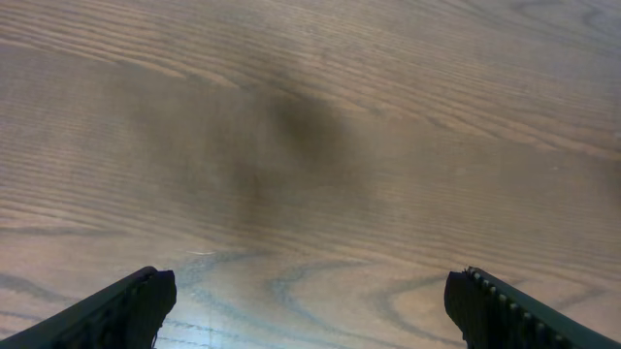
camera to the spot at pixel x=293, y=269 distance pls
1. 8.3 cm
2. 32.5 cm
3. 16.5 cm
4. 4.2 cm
2
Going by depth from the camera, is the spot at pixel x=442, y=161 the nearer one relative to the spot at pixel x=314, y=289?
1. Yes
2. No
2
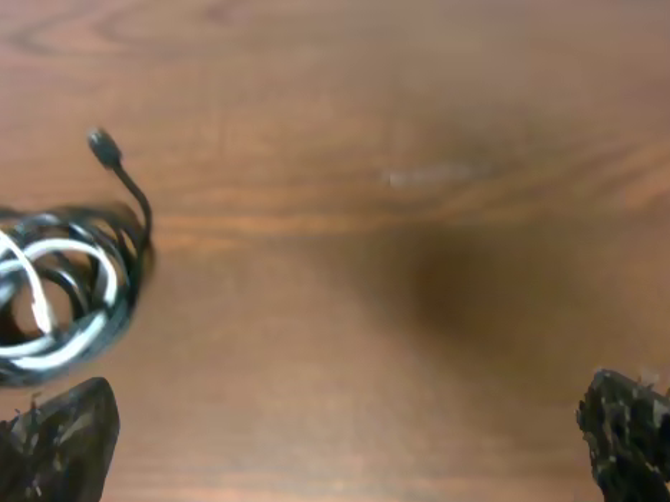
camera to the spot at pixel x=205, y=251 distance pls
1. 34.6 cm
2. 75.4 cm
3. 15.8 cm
1
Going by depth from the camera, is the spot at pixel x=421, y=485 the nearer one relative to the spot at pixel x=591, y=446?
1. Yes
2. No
2
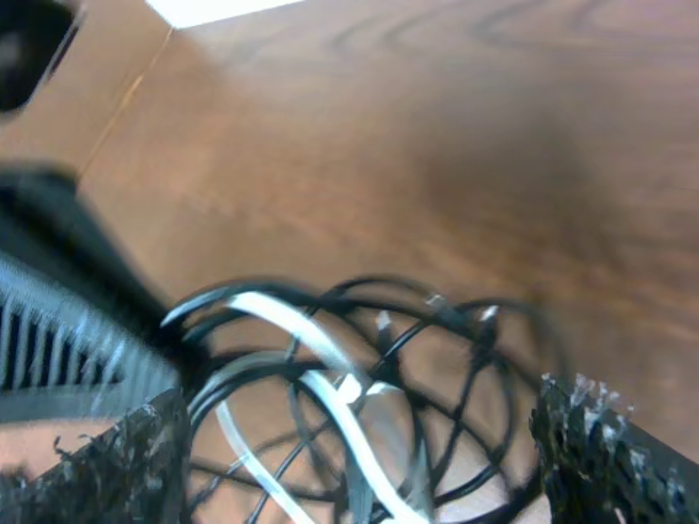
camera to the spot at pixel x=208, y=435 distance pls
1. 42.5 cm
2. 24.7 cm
1
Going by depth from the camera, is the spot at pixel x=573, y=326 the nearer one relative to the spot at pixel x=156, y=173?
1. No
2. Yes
2
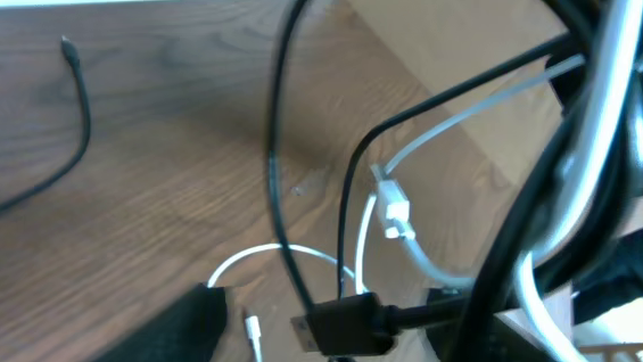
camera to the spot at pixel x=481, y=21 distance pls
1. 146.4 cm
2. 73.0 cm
2
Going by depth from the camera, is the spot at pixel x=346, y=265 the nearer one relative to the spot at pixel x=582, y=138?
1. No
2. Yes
1
